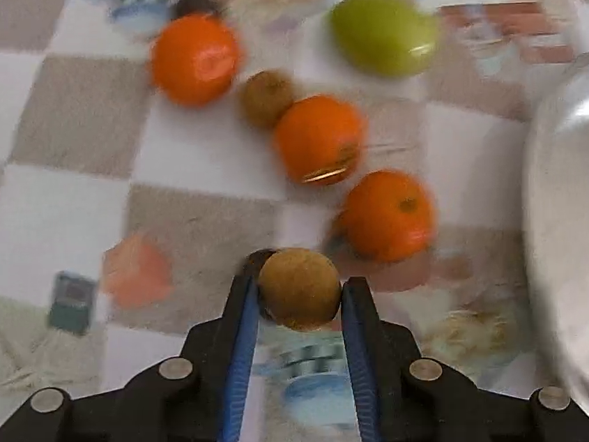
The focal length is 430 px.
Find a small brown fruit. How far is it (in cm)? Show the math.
Pixel: (270, 91)
Endpoints: (247, 120), (284, 73)
Size in pixels = sqrt((284 - 247)^2 + (120 - 73)^2) = 60 px
Physical size ≈ 2.5 cm
Depth = focal length * physical size / size in pixels = 430 * 2.5 / 60 = 17.9 cm
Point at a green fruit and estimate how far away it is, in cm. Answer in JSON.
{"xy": [382, 35], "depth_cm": 18.3}
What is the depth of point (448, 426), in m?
0.063
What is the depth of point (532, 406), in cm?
6.6
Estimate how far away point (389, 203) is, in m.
0.161
